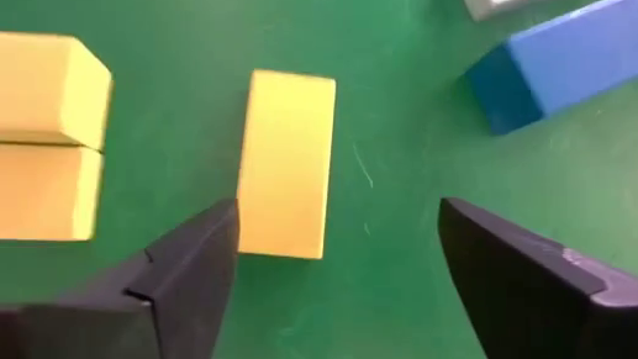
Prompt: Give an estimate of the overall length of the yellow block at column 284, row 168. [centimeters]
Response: 5.5 cm.

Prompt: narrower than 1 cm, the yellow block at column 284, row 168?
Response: No.

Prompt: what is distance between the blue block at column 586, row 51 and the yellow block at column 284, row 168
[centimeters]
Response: 10.6 cm.

